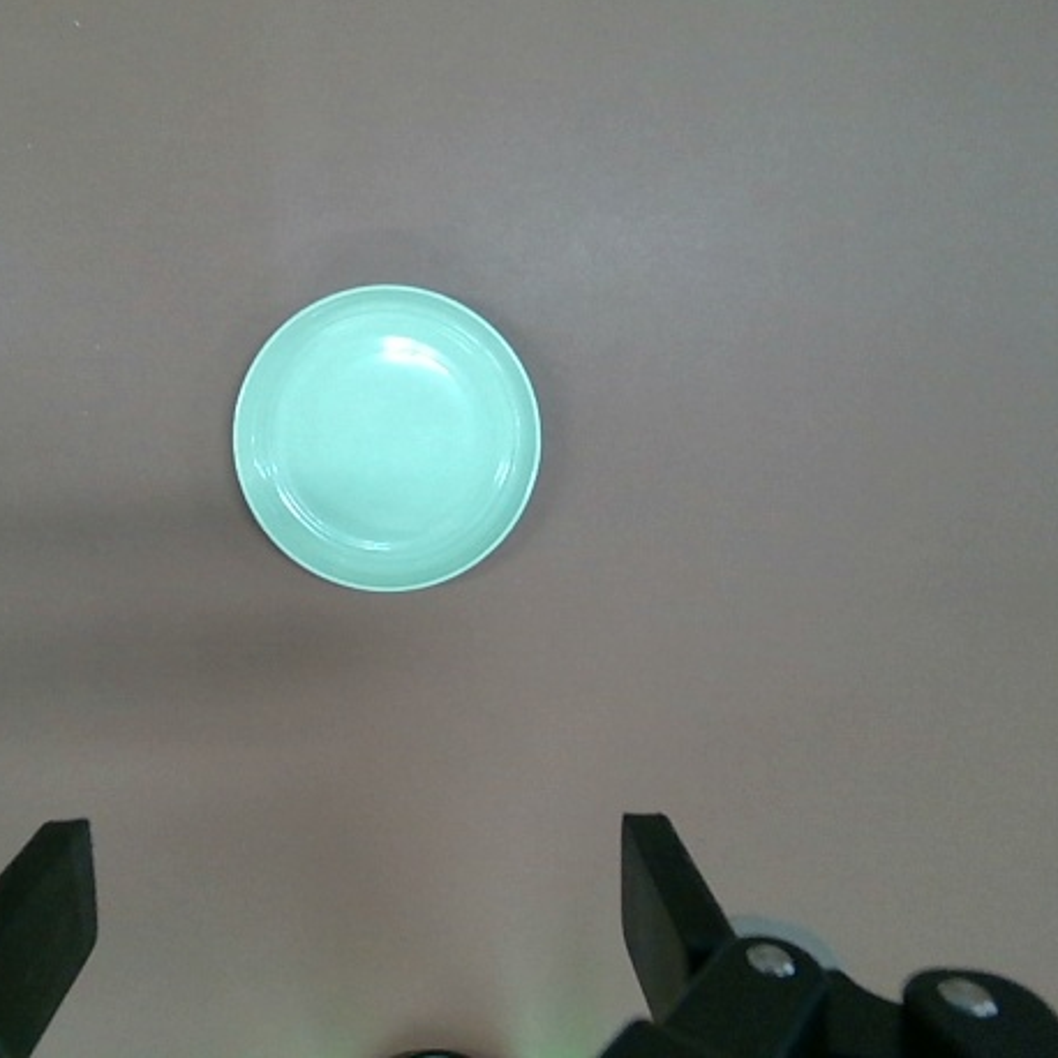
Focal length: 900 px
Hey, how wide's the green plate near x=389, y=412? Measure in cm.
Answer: 19.7 cm
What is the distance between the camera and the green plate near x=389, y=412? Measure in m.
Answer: 0.594 m
